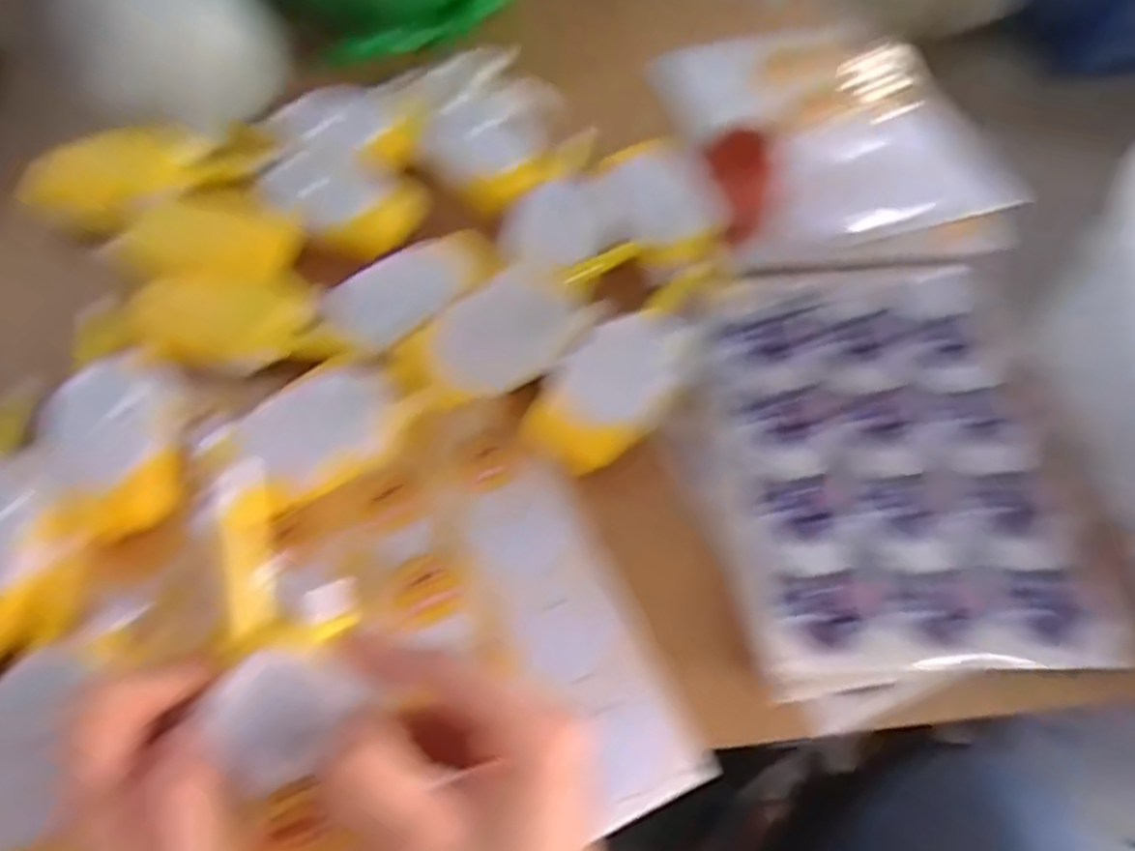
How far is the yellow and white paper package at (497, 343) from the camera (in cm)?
45.9
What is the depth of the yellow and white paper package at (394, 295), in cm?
47.1
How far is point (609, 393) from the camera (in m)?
0.450
